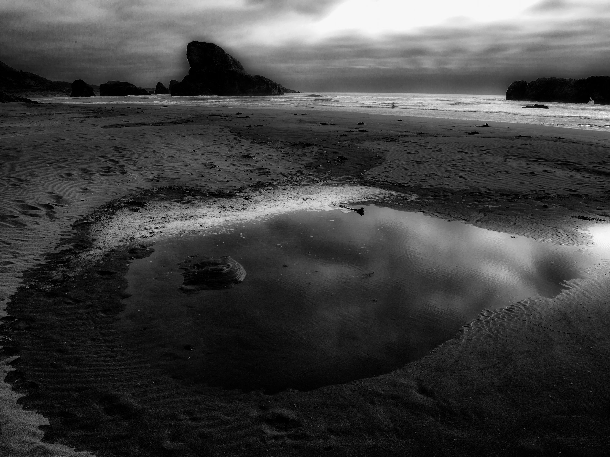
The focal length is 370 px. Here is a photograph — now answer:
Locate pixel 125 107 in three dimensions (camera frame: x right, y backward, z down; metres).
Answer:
(-12.47, -26.25, -8.44)

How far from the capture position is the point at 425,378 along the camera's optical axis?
8.80ft

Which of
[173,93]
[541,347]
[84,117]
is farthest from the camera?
[173,93]

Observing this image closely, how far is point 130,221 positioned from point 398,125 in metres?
12.8

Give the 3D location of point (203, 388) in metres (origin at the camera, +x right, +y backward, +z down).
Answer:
(-0.71, -2.63, 1.12)

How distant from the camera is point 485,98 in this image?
54.9m

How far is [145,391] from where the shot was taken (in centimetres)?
259

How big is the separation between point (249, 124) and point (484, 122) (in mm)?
11090

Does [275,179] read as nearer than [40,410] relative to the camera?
No

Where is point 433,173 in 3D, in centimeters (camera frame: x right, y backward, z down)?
(298, -857, -127)

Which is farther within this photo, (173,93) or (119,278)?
(173,93)

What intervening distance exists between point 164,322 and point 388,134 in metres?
11.2

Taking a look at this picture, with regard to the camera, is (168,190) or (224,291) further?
(168,190)

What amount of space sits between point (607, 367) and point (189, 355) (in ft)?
10.4

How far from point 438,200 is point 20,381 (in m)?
6.38

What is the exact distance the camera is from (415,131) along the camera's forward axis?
14030mm

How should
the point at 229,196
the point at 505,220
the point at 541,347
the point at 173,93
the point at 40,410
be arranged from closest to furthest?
the point at 40,410 → the point at 541,347 → the point at 505,220 → the point at 229,196 → the point at 173,93

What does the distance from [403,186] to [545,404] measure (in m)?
5.74

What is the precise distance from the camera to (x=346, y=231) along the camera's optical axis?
5.41 meters

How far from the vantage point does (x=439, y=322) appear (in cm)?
336

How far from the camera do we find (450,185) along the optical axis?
7.76 m

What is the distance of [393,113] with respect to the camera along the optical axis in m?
22.3

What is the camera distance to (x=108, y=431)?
7.39 ft
